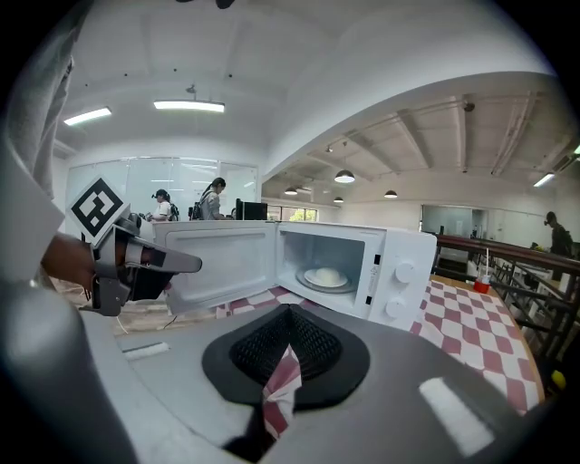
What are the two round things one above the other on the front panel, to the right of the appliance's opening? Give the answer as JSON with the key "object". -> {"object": "control knobs"}
Could you tell me how far apart point (348, 311) and point (178, 245) really are? Use centimetres. Digits only. -> 46.3
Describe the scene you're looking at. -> A white microwave stands with its door open on a table covered by a checkered cloth, with a pale dish inside it. A gripper with a black-and-white square marker reaches in from the left. Behind the table is a large, bright room with hanging lamps, a railing and a few people.
The point located at (349, 285) is less than 19 cm from camera, true? Write 1 for yes and 0 for no. -> 0
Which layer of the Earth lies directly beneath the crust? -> The mantle
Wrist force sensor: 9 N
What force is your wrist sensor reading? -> My wrist force sensor reads 9 N.
Point (319, 166) farther than point (293, 294) by? Use centimetres. Digits only. -> 424.7
Going by depth from the camera, is point (272, 310) the nearer one relative to point (382, 146)? Write 1 for yes and 0 for no. -> 1
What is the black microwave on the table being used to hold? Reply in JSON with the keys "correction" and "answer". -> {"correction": "The microwave is white, not black.", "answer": "It holds a pale dish."}
